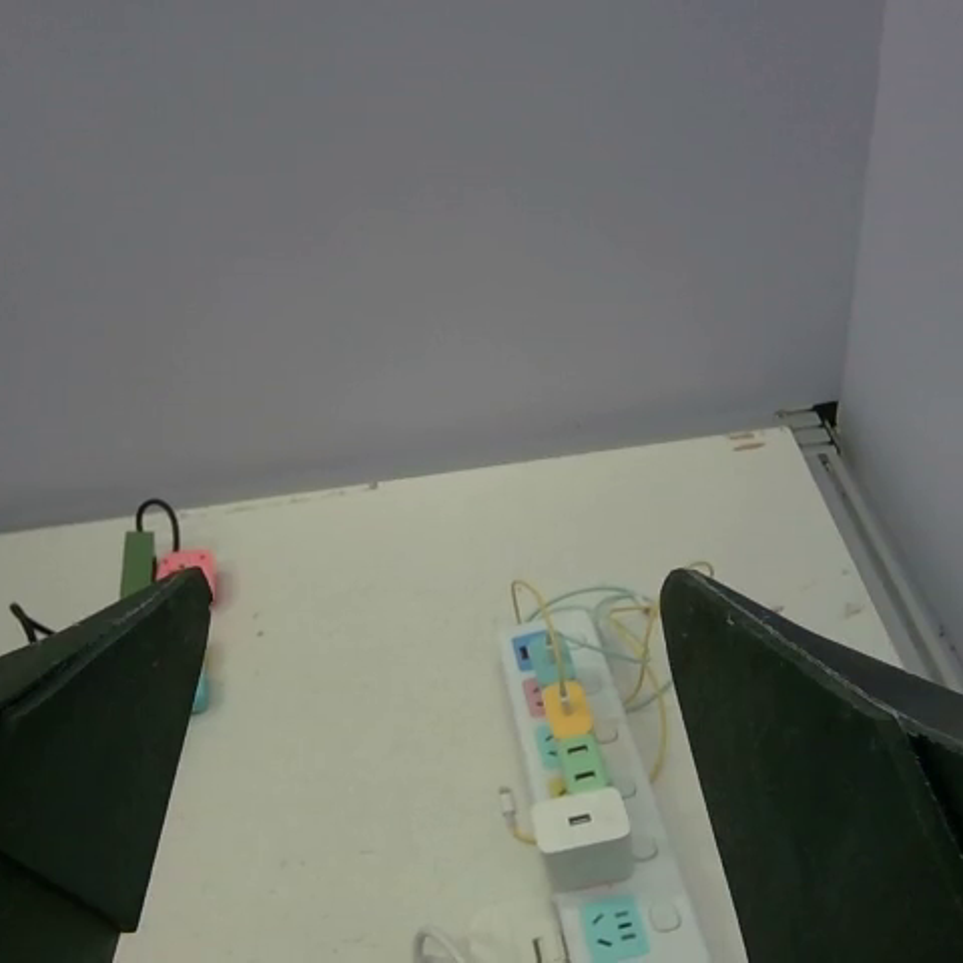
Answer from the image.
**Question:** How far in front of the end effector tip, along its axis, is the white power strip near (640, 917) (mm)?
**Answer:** 22 mm.

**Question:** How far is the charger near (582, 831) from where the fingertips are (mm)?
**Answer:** 360 mm.

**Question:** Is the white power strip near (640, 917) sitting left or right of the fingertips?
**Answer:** Right.

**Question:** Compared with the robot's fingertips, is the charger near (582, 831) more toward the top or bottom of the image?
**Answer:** Bottom.

